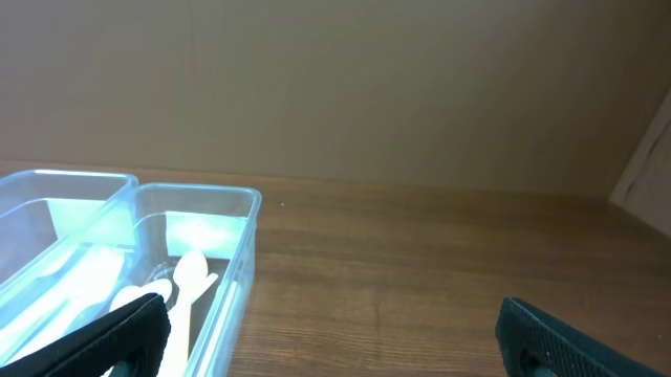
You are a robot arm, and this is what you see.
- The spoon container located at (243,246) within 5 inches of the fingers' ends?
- nope
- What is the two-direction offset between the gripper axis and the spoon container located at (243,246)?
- left: 2.8 inches, then down: 3.4 inches
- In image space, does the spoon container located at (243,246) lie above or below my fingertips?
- above
